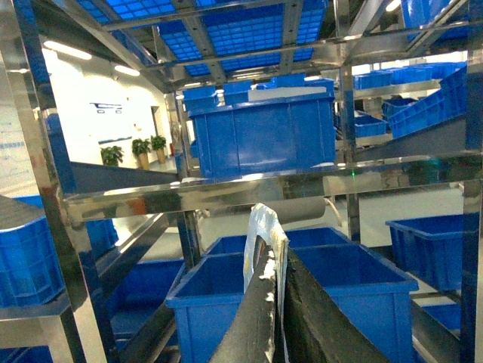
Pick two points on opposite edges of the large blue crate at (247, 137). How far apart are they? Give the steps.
Real size: about 32.6 cm
Edges: (197, 144), (332, 127)
Size in pixels = sqrt((332 - 197)^2 + (144 - 127)^2) = 136 px
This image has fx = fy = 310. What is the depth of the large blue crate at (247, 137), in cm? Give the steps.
Distance = focal length * real size / size in pixels = 310 * 32.6 / 136 = 74.3 cm
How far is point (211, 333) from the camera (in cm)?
58.0
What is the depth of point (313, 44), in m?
0.85
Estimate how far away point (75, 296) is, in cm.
48.4
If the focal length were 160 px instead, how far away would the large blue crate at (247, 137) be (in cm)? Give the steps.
Distance = focal length * real size / size in pixels = 160 * 32.6 / 136 = 38.4 cm
